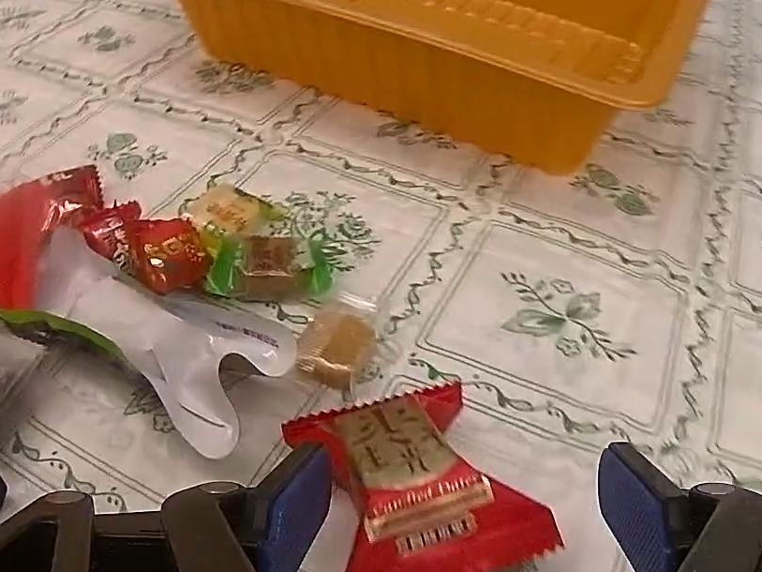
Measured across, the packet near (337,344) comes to 0.9 in.
